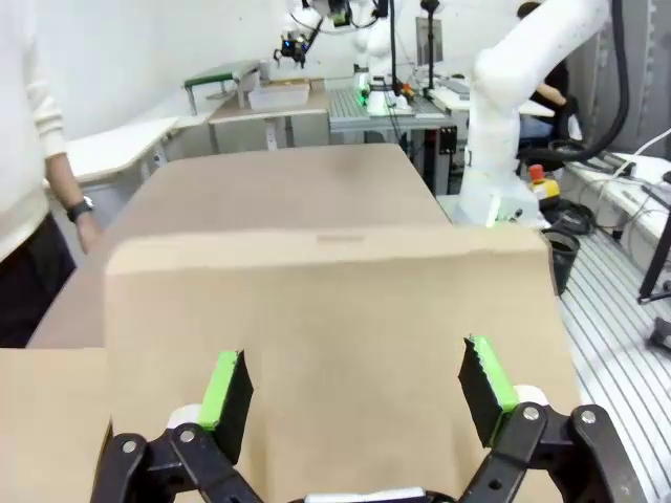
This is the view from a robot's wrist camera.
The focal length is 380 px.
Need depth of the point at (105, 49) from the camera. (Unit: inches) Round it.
About 75 in from the camera.
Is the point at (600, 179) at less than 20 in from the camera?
No.
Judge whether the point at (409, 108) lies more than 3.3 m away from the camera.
No.
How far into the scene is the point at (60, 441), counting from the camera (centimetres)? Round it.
Estimated at 18 cm.
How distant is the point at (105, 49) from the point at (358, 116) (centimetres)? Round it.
About 178 cm apart.
